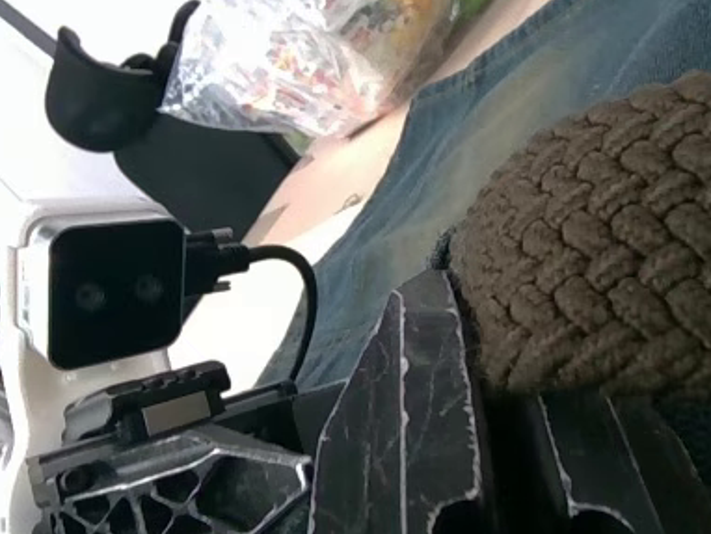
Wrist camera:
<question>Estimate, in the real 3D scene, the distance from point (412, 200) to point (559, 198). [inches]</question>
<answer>13.5 inches.</answer>
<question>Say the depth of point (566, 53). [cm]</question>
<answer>35.1 centimetres.</answer>
